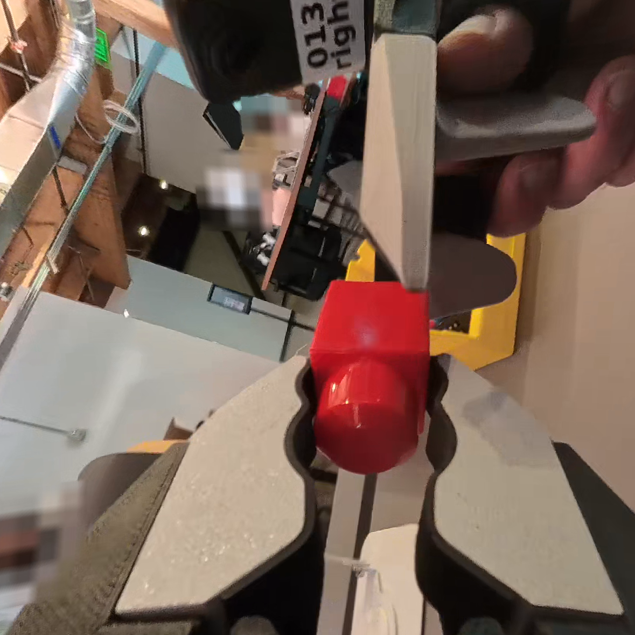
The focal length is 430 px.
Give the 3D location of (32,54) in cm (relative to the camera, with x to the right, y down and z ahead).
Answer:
(-244.1, -218.7, 467.7)

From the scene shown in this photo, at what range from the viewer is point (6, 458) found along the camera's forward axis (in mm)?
4155

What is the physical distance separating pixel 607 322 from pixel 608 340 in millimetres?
13

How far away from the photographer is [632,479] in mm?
211

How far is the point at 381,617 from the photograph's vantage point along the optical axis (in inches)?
15.69

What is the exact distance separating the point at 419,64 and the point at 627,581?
4.47 inches

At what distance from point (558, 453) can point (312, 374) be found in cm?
6.4

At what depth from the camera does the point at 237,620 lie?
0.058 m

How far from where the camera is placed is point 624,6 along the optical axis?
15.4cm

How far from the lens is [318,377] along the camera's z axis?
116 mm

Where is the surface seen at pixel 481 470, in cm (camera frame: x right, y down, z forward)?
(3.2, 3.0, 7.7)

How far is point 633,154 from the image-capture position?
0.490 feet

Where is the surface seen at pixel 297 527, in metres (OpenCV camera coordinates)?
(-0.003, 0.036, 0.069)

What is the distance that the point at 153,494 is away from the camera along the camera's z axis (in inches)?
3.13

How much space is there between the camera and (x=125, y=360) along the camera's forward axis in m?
4.884
